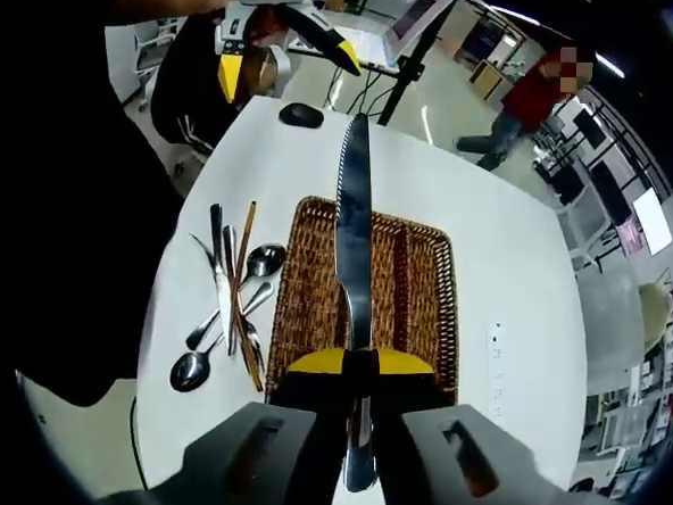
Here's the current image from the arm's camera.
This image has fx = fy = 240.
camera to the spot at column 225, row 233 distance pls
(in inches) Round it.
13 in

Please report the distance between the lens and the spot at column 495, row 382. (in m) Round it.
0.34 m

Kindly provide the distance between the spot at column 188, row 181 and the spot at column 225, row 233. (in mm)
1139 mm

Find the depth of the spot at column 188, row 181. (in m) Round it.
1.15 m

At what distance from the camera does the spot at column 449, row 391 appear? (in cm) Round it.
27 cm

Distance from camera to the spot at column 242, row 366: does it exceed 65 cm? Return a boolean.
false

